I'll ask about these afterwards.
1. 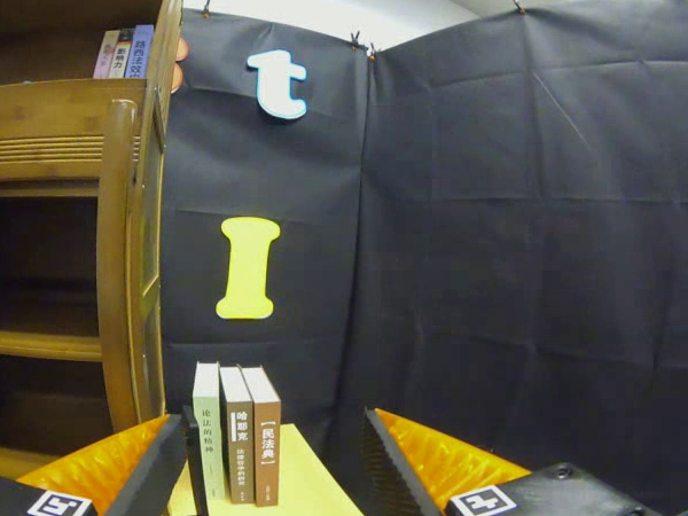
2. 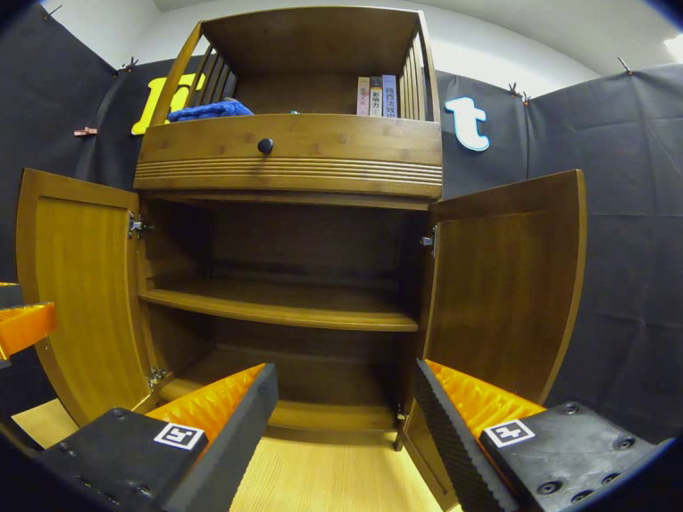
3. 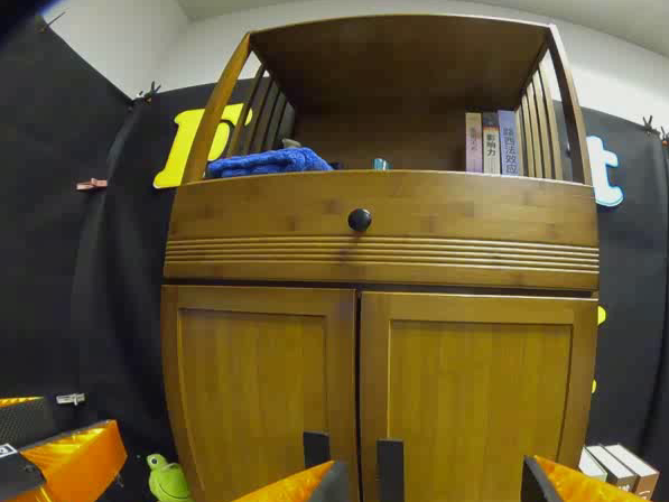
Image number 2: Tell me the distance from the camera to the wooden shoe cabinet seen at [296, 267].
Close to 836 mm.

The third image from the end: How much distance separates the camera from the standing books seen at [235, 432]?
The depth is 509 mm.

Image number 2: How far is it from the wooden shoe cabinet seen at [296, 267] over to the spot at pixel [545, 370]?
Best guess: 728 mm.

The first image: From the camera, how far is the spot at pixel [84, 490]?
67 mm.

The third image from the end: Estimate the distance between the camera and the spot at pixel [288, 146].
Roughly 1101 mm.

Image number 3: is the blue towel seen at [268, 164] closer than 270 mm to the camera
No

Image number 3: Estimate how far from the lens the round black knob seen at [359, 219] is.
Approximately 403 mm.

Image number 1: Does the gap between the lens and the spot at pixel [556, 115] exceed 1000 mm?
No

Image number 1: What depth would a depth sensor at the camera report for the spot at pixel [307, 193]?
Somewhere near 1147 mm.

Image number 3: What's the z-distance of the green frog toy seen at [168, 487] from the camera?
It's about 480 mm away.

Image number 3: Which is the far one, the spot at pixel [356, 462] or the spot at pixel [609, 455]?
The spot at pixel [609, 455] is further away.

